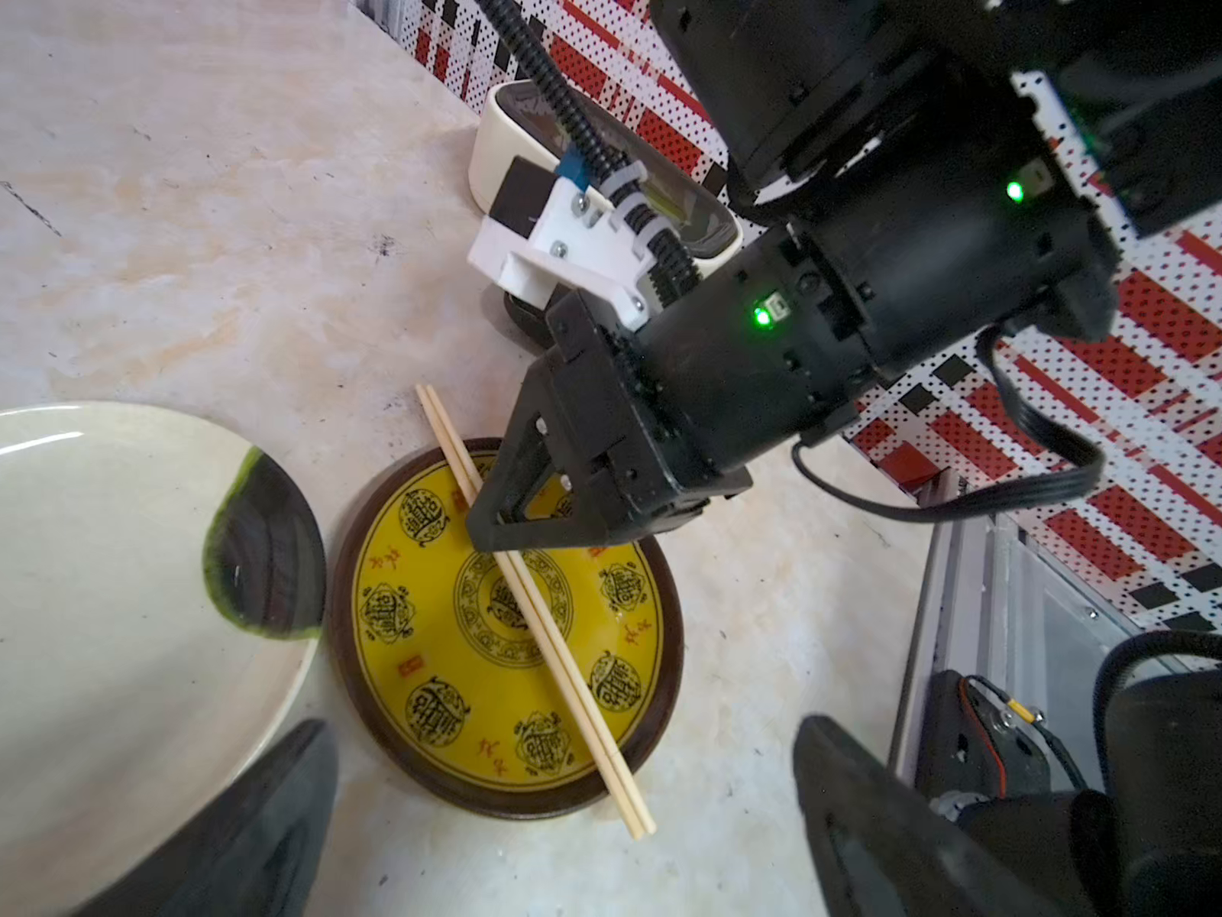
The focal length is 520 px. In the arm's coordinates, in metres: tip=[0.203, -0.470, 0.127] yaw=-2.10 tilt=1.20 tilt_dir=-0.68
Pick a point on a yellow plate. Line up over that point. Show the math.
Yellow plate: at (505, 798)
Spot straight below the gripper: (440, 826)
Error right in the picture: about 0.020 m
Error up in the picture: about 0.007 m
Picture right, in the arm's axes = (cos(yaw), sin(yaw)) = (cos(-2.10), sin(-2.10)) = (-0.505, -0.863)
Picture up, in the arm's axes = (-sin(yaw), cos(yaw)) = (0.863, -0.505)
Move = error right * picture right + error up * picture up = 0.020 * (-0.505, -0.863) + 0.007 * (0.863, -0.505) = (-0.004, -0.021) m
New position = tip + move = (0.203, -0.470) + (-0.004, -0.021) = (0.199, -0.491) m
Distance to move = sqrt((-0.004)^2 + (-0.021)^2) = 0.021 m
Already lined up (within 0.02 m)? 0.021 >= 0.02, so no
